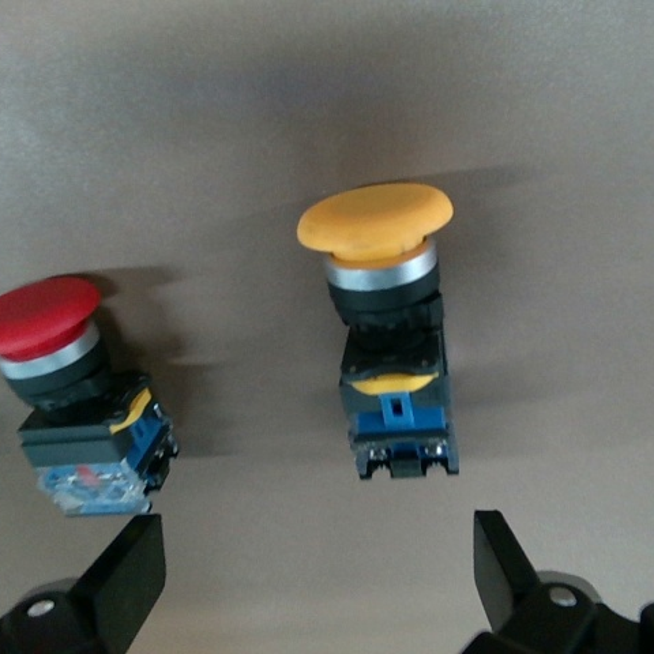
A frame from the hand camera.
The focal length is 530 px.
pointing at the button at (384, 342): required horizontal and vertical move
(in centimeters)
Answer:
1.9 cm to the right and 5.8 cm up.
